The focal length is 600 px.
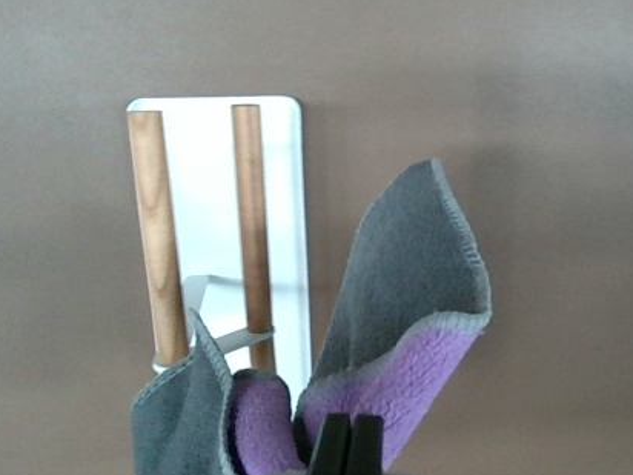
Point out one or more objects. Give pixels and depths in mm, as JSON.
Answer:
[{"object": "towel", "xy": [407, 288], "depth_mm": 208}]

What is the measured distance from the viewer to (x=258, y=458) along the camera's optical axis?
0.175 meters

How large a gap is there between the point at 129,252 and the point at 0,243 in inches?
3.12

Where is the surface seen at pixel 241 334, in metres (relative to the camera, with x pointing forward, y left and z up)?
(0.319, 0.038, -0.051)

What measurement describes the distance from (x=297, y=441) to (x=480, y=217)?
0.274 m

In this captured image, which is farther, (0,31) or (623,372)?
(623,372)

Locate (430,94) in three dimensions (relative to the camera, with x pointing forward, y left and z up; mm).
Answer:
(393, -77, 95)

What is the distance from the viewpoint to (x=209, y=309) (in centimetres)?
42.1

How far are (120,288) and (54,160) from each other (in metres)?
0.092

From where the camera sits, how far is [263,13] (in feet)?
1.235

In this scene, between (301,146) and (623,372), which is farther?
(623,372)

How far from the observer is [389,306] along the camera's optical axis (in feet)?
0.695

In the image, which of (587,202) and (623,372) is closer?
(587,202)

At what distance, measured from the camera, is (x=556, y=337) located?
0.445 metres

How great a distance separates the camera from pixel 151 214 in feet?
0.897

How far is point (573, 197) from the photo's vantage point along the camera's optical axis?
416 mm

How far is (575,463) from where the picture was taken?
47.7 centimetres

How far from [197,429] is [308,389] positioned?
5.8 centimetres
